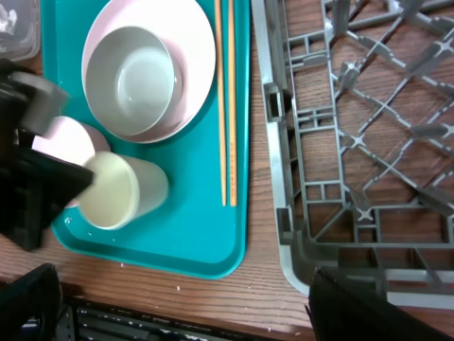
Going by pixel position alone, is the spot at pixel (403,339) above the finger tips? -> no
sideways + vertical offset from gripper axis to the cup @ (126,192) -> 5.8 cm left, 7.6 cm down
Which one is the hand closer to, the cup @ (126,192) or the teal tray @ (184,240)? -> the cup
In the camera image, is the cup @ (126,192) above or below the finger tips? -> above
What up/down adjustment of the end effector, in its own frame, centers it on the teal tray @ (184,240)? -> 16.9 cm down
